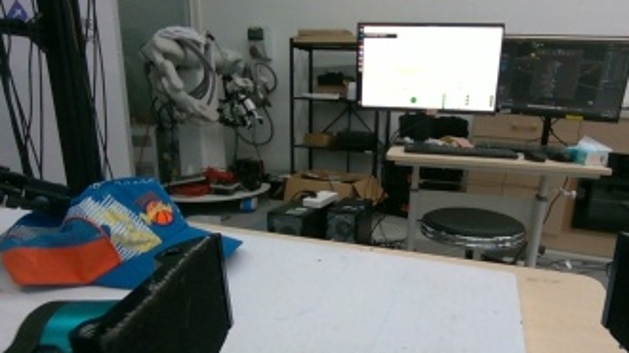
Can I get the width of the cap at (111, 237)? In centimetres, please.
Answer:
I'd say 10.9 centimetres.
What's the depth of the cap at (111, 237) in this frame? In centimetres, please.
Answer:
The cap at (111, 237) sits about 42.3 centimetres away.
